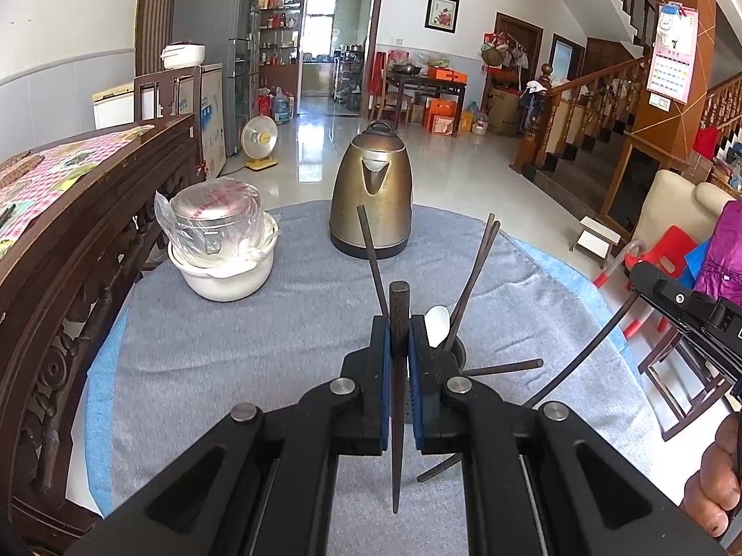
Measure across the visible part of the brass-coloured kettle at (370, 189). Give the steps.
Real size ≈ 13.6 cm
Edge pixels: (334, 187), (411, 192)
Size in pixels = √((411 − 334)² + (192 − 187)²) = 77 px
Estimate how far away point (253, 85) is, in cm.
297.2
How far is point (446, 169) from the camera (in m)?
2.887
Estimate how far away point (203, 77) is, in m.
1.563
